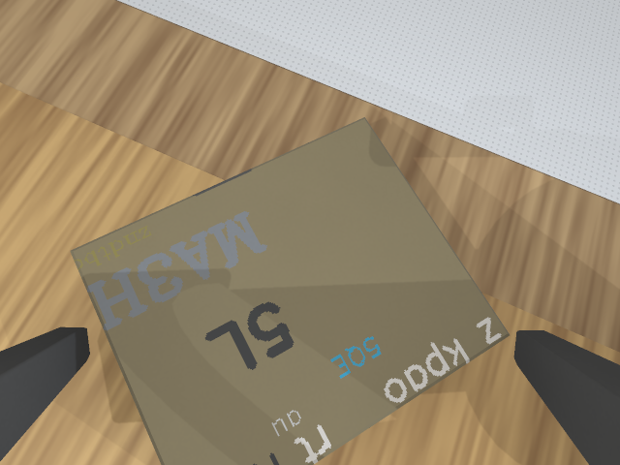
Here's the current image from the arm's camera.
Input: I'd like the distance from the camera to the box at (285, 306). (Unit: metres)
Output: 0.099 m
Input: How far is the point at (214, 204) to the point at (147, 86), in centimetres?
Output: 6.2 cm
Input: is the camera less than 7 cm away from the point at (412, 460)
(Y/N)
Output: N
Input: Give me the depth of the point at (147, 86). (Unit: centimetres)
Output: 14.1 cm
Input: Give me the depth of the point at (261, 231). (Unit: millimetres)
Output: 104 mm
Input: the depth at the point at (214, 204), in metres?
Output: 0.105 m
